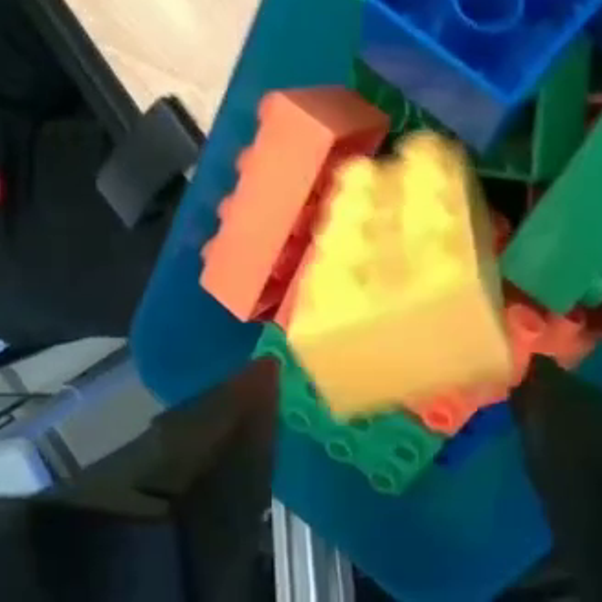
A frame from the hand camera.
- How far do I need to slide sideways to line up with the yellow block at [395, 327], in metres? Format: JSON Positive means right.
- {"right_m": -0.002}
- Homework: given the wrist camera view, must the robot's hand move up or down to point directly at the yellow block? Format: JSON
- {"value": "up"}
